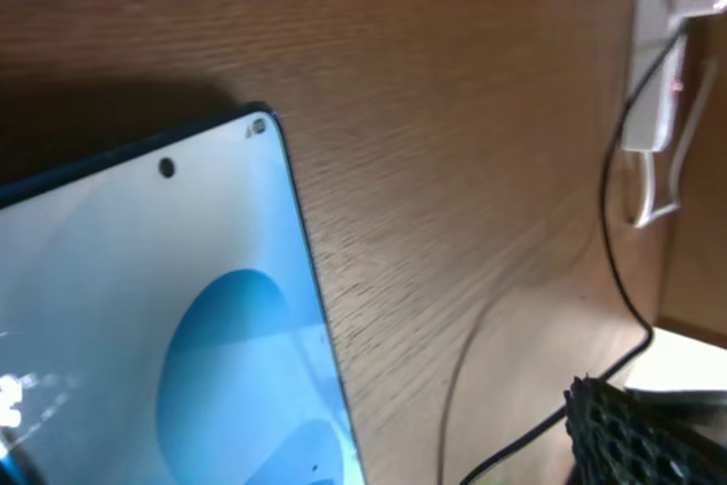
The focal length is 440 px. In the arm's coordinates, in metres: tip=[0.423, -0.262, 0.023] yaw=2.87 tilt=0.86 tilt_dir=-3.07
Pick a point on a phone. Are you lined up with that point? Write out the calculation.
Phone: pixel (135, 325)
Going straight down, the gripper lands at: (291, 357)
Error right in the image: about -0.038 m
Error up in the image: about 0.021 m
Image right, in the arm's axes = (cos(yaw), sin(yaw)) = (cos(2.87), sin(2.87)) = (-0.963, 0.268)
Image up, in the arm's axes = (-sin(yaw), cos(yaw)) = (-0.268, -0.963)
Move = error right * image right + error up * image up = -0.038 * (-0.963, 0.268) + 0.021 * (-0.268, -0.963) = (0.031, -0.030) m
Target = tip + move = (0.423, -0.262) + (0.031, -0.030) = (0.454, -0.292) m
Length of the move = sqrt(0.031^2 + (-0.030)^2) = 0.043 m
Lined up (within 0.02 m)? 0.043 >= 0.02, so no
